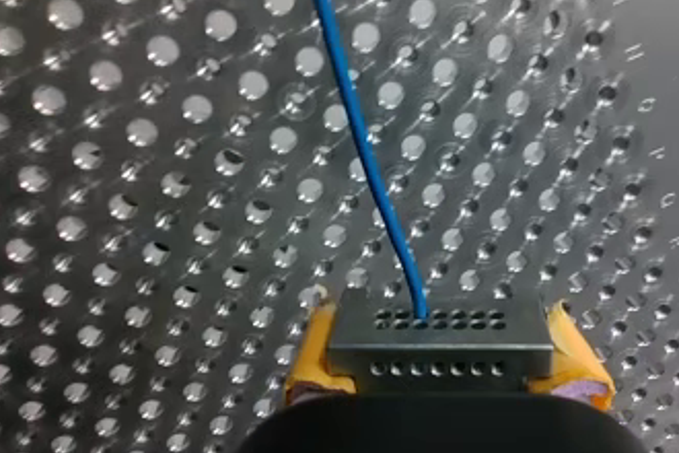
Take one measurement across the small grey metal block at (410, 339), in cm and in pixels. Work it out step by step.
Actual span ≈ 4.0 cm
Opposite edges: (330, 339), (550, 339)
Apparent span = 550 − 330 = 220 px
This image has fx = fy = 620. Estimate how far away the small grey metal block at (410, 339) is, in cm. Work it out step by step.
Depth = focal length × actual span ÷ apparent span = 620 × 4.0 ÷ 220 = 11.3 cm
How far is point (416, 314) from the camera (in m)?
0.119
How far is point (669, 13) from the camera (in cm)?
20.9
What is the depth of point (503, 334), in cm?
11.3
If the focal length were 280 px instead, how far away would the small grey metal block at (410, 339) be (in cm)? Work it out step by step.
Depth = focal length × actual span ÷ apparent span = 280 × 4.0 ÷ 220 = 5.1 cm
